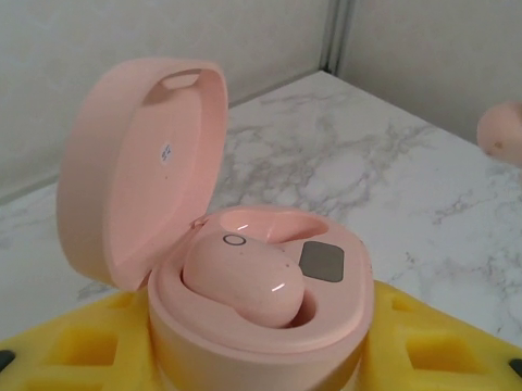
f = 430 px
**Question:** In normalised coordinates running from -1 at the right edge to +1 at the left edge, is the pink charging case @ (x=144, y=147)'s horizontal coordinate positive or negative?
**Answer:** positive

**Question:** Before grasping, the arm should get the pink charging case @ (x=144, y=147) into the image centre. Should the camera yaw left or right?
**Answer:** left

